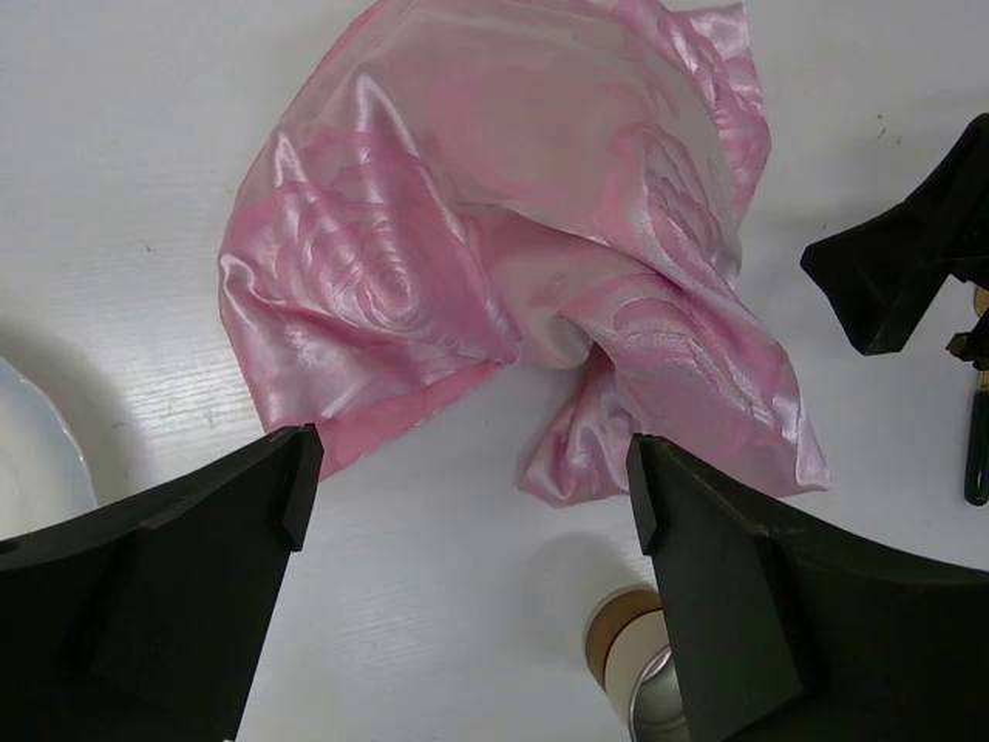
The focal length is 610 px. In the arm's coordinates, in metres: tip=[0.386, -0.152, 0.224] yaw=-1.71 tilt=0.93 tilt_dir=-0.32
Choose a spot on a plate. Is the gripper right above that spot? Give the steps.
Plate: at (47, 486)
Where the gripper would land: (403, 413)
Error right in the image ≈ -0.182 m
Error up in the image ≈ -0.038 m
Image right, in the arm's axes = (cos(yaw), sin(yaw)) = (cos(-1.71), sin(-1.71)) = (-0.139, -0.990)
Image up, in the arm's axes = (-sin(yaw), cos(yaw)) = (0.990, -0.139)
Move = error right × image right + error up × image up = -0.182 × (-0.139, -0.990) + (-0.038) × (0.990, -0.139) = (-0.012, 0.185) m
Target = tip + move = (0.386, -0.152) + (-0.012, 0.185) = (0.374, 0.033) m
Distance to move = √((-0.012)² + 0.185²) = 0.185 m
Lined up (within 0.02 m)? 0.185 ≥ 0.02, so no
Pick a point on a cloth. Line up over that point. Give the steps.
Cloth: at (496, 184)
Where the gripper would land: (403, 413)
Error right in the image ≈ 0.025 m
Error up in the image ≈ 0.093 m
Image right, in the arm's axes = (cos(yaw), sin(yaw)) = (cos(-1.71), sin(-1.71)) = (-0.139, -0.990)
Image up, in the arm's axes = (-sin(yaw), cos(yaw)) = (0.990, -0.139)
Move = error right × image right + error up × image up = 0.025 × (-0.139, -0.990) + 0.093 × (0.990, -0.139) = (0.089, -0.038) m
Target = tip + move = (0.386, -0.152) + (0.089, -0.038) = (0.475, -0.190) m
Distance to move = √(0.089² + (-0.038)²) = 0.097 m
Already lined up (within 0.02 m)? 0.097 ≥ 0.02, so no
